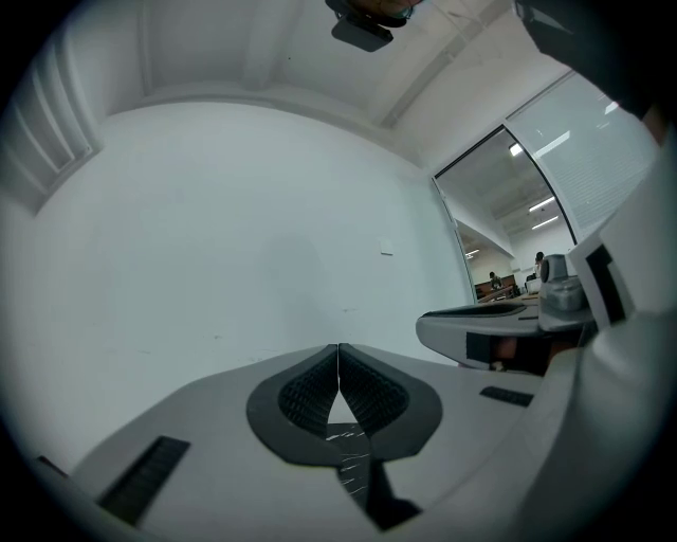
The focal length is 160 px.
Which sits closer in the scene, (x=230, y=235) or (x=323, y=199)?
(x=230, y=235)

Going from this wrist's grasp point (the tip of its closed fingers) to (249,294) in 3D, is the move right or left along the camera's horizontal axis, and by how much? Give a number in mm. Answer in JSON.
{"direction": "left", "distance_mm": 318}

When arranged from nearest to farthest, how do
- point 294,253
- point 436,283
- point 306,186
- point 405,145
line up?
1. point 294,253
2. point 306,186
3. point 436,283
4. point 405,145

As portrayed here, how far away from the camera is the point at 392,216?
96.6 cm

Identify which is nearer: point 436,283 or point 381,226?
point 381,226

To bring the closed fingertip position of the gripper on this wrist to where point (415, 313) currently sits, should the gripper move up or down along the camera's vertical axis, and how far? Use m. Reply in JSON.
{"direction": "down", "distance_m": 0.197}

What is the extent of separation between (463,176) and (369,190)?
2845mm

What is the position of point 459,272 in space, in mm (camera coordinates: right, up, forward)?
(1074, -29, 1217)

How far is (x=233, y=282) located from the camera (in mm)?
497

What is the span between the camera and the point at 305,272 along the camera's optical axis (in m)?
0.623

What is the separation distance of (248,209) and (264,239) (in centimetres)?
15.5

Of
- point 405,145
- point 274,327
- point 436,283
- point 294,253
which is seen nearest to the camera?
point 274,327

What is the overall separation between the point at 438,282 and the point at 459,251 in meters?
0.624

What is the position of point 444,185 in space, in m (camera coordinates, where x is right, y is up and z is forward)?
(1.785, 1.403, 2.207)

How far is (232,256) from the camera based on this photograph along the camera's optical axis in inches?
20.23

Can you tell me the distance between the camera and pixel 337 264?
2.289ft

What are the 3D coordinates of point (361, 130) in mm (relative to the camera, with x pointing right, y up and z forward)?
(265, 1602, 1492)

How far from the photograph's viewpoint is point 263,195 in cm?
62.4

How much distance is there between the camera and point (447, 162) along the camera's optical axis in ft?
4.430

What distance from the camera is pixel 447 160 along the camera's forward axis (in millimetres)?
1335

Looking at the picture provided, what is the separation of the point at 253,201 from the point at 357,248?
51.2 cm

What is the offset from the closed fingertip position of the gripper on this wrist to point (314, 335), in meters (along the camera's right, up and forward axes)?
(-0.097, -0.194, 0.463)

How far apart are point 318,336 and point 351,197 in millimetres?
725

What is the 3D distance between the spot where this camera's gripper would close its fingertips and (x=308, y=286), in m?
0.519

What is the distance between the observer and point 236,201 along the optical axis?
0.563 m

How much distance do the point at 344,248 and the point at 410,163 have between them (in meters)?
1.395
